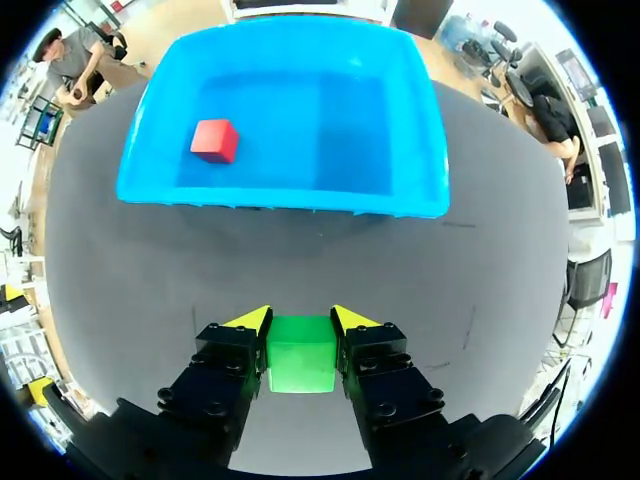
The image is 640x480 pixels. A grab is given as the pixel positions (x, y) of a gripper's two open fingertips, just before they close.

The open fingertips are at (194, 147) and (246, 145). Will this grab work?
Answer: Yes

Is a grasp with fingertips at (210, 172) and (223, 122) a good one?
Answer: Yes

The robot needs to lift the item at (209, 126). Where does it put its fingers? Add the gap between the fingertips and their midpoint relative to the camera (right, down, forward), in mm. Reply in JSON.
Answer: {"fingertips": [[214, 176], [229, 119]], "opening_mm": 58, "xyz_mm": [-79, -79, 169]}

